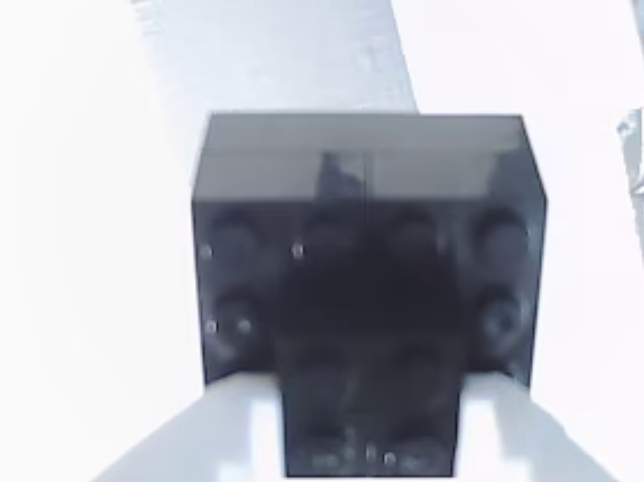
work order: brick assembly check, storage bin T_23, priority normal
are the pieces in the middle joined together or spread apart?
joined together

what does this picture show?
a close-up of black studded toy bricks between two pale gripper fingers, over a white surface with a silvery strip on it.

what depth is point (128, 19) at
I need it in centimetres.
24.5

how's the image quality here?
it's pretty blurry, and the background is bright and washed out.

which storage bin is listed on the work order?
the work order lists storage bin T_23.

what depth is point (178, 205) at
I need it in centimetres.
26.2

